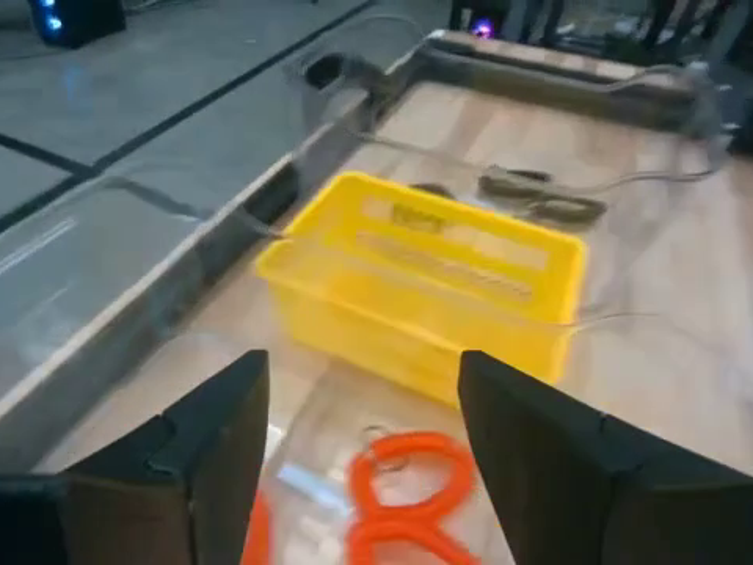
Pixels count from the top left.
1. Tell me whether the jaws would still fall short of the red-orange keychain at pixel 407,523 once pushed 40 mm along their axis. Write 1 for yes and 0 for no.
1
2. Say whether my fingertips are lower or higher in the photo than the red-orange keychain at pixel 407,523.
Higher.
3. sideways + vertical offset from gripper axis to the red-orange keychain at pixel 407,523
Right by 2.7 cm, down by 11.8 cm.
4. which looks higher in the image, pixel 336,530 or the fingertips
The fingertips.
